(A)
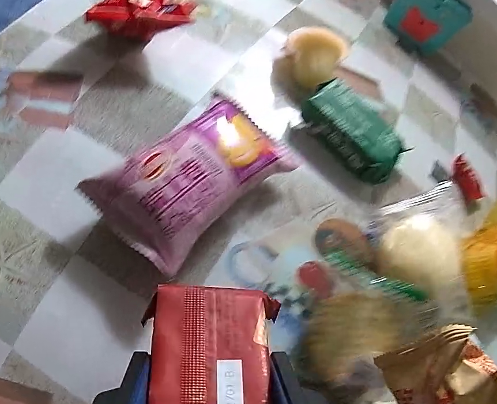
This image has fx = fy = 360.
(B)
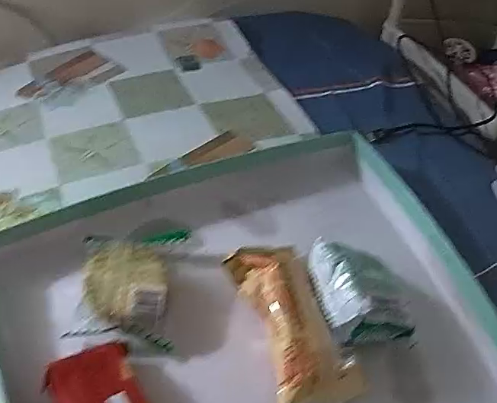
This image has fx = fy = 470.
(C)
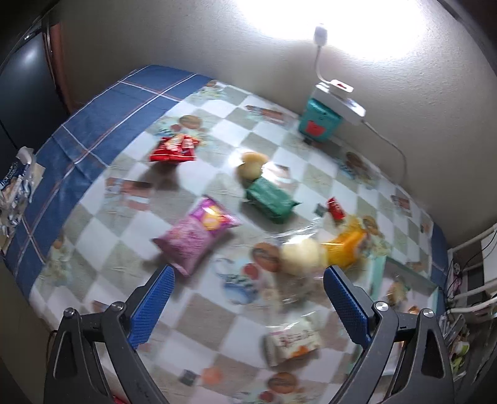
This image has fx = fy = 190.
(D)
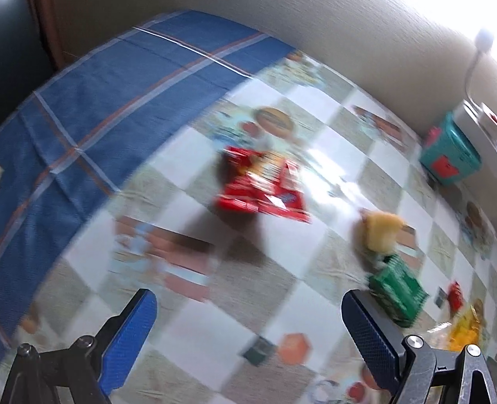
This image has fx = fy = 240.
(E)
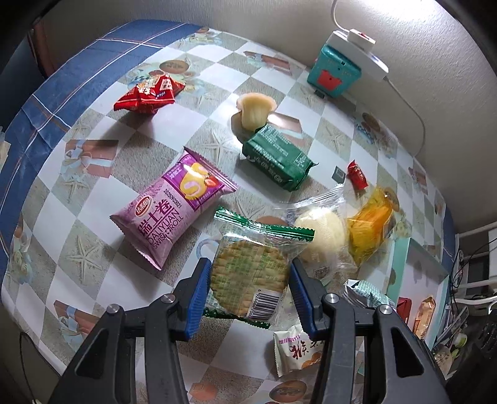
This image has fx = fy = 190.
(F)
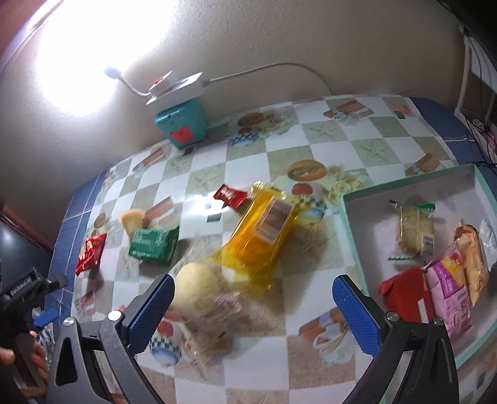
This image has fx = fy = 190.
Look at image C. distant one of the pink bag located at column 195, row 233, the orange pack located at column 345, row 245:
The orange pack
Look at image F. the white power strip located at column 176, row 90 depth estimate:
24.7 cm
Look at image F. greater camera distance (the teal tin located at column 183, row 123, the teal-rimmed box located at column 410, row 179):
The teal tin
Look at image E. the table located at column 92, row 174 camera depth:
15.9 cm
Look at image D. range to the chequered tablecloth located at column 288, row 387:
15.8 cm
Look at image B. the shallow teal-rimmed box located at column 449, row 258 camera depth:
30.9 cm
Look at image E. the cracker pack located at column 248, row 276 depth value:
10.9 cm
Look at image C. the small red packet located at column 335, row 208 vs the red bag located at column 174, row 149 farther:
The small red packet
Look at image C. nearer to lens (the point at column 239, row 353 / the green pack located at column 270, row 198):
The point at column 239, row 353
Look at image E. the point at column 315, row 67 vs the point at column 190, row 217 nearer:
The point at column 190, row 217
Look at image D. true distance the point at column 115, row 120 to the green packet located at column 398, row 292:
35.1 cm
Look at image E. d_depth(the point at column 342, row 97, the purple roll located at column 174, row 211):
16.3 cm
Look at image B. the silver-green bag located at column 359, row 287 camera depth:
24.3 cm
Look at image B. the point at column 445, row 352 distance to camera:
28.5 cm
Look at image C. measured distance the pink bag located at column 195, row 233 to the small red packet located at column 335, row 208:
24.0 cm
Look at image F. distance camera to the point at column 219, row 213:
24.7 cm
